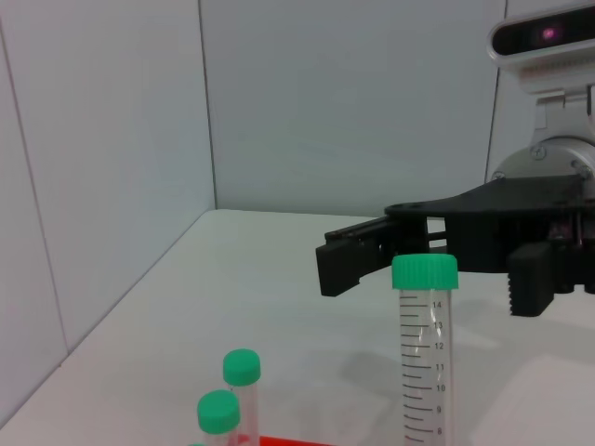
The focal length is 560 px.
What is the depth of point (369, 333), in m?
0.54
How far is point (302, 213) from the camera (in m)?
0.82
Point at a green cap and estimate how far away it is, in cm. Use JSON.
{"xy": [218, 409], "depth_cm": 27.7}
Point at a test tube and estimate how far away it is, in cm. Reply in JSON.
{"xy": [240, 362], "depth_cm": 31.1}
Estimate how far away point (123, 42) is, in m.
0.54
